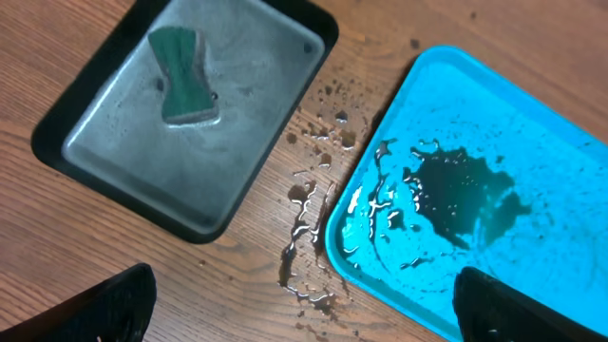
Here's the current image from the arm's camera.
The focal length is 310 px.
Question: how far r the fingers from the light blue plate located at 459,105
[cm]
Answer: 35.3 centimeters.

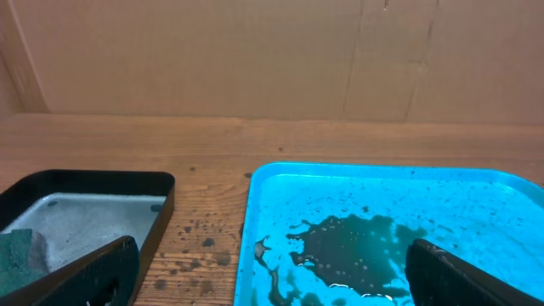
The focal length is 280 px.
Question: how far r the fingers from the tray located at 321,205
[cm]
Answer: 27.6 centimeters.

